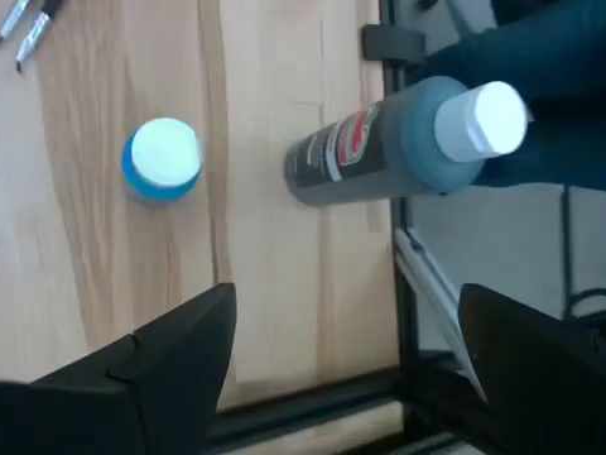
Are the camera and the white cap at (481, 121) separated by more than 0.3 metres? (yes/no)
No.
Quick one: depth of the small blue bottle at (163, 159)? Report lengths in metres. Just the number.
0.160
how far apart the white cap at (481, 121) and the small blue bottle at (163, 159)
Report lengths in metres. Just the number.
0.120
I want the one farther from the camera, the spot at pixel (207, 75) or the spot at pixel (32, 210).
spot at pixel (207, 75)
the camera and the spot at pixel (467, 320) less than 0.2 metres apart? (yes/no)
Yes.
How far apart, point to point, are the spot at pixel (207, 75) and the spot at pixel (32, 210)? Report lengths in metres. Just the number.
0.130
